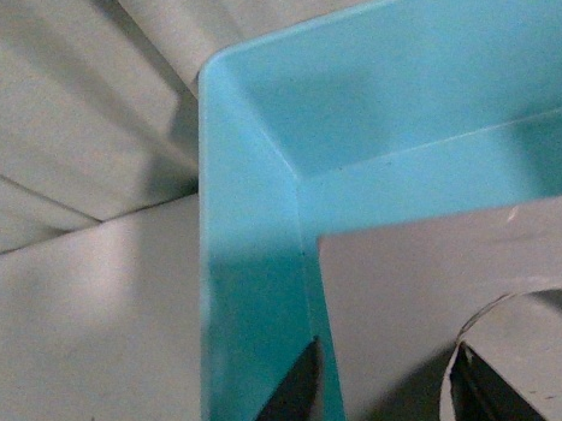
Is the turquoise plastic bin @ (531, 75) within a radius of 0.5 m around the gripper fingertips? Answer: yep
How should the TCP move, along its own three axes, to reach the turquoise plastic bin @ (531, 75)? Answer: right 0.087 m / up 0.025 m / forward 0.165 m
